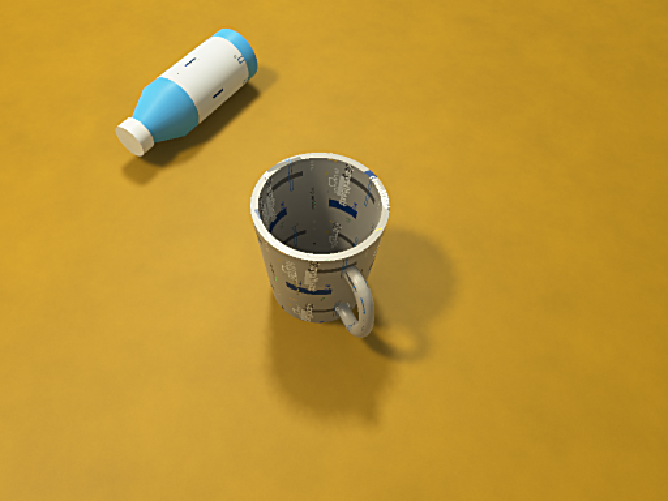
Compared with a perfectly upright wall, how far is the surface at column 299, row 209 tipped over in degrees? 5
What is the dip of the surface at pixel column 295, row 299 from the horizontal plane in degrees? 85
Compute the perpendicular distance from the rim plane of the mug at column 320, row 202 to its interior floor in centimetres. 9
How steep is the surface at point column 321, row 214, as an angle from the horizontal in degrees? 85
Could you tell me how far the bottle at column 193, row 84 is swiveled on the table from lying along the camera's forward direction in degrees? 29
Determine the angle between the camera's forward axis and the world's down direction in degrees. 34
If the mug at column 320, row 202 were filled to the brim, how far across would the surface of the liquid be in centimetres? 8
